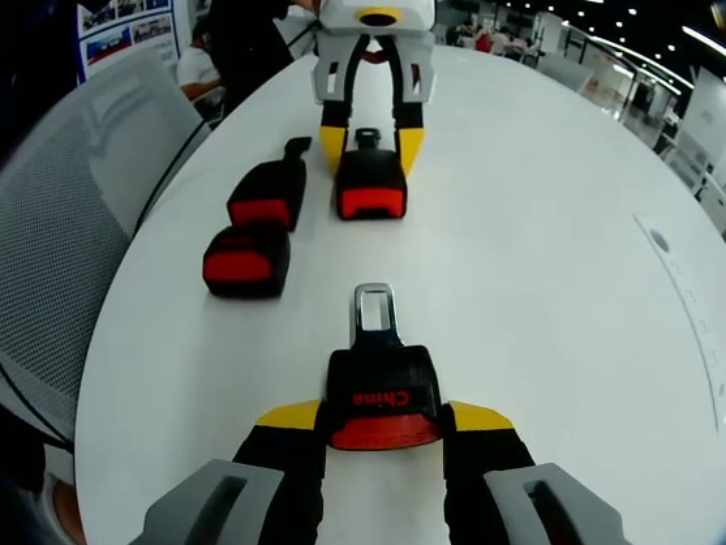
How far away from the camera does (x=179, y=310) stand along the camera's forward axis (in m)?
0.161

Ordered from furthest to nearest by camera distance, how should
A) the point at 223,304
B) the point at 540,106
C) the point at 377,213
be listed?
the point at 540,106, the point at 377,213, the point at 223,304

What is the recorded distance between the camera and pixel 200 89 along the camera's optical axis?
137.0 cm

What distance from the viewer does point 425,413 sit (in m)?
0.100

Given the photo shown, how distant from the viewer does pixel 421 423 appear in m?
0.098

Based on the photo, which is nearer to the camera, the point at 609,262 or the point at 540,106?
the point at 609,262

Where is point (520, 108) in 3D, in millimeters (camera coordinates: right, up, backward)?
(305, 321, -407)

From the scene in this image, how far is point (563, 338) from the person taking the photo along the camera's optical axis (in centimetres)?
14.6

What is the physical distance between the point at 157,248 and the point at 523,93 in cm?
78.1

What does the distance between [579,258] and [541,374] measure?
121 millimetres

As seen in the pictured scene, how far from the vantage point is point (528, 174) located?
0.258 metres

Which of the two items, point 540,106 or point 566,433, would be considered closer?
point 566,433

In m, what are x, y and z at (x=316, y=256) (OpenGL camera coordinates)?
(-0.032, 0.011, -0.188)

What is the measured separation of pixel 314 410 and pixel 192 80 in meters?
2.254

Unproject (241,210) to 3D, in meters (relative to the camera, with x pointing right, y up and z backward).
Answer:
(-0.085, 0.043, -0.177)

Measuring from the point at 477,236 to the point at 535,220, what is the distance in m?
0.070

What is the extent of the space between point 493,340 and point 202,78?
7.427 ft

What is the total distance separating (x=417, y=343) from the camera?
150mm

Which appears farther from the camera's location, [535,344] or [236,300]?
[236,300]

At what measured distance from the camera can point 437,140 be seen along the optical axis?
291 mm

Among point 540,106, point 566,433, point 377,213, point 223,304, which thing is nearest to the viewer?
point 566,433

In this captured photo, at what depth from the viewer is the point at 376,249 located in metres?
0.191

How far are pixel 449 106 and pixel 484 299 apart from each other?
1.169 ft
